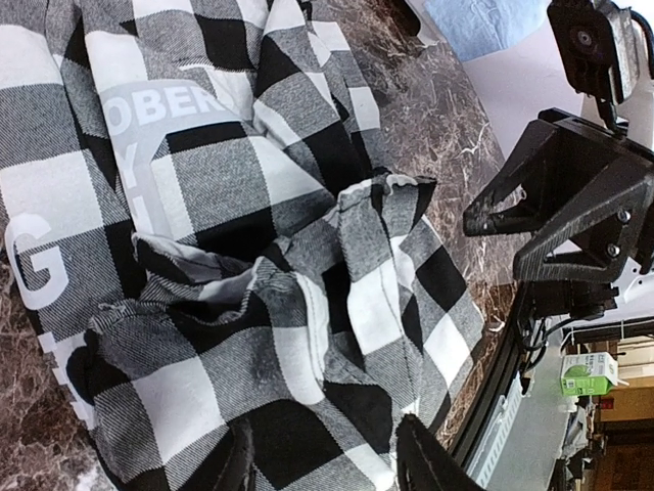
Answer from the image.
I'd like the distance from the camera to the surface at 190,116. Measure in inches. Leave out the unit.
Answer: 5.4
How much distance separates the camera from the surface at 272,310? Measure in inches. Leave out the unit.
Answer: 5.8
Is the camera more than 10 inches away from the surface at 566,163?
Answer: no
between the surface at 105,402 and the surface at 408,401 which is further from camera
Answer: surface at 408,401
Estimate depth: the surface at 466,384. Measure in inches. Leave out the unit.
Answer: 12.3
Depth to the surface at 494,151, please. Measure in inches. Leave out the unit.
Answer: 20.2
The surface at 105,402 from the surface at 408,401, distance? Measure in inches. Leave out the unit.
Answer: 5.5
